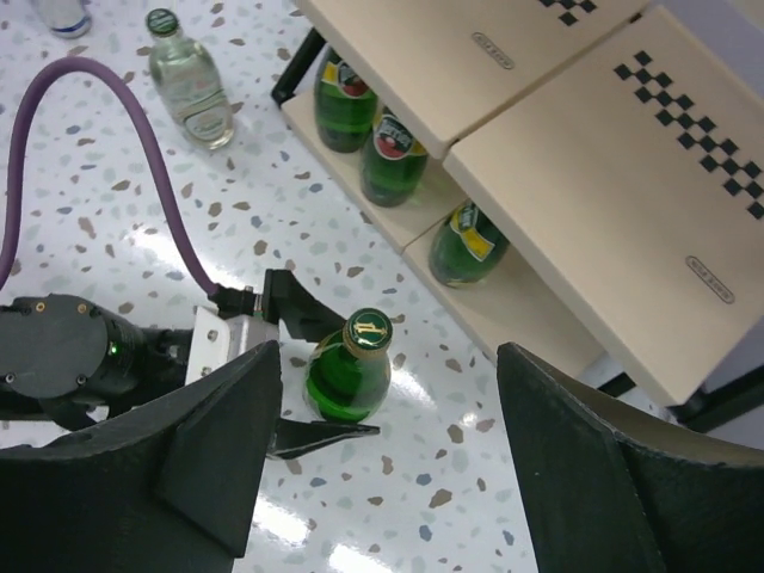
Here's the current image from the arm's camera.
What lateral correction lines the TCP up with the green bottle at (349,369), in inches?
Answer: 1.1 inches to the left
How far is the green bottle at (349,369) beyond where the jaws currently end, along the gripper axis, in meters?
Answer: ~0.079 meters
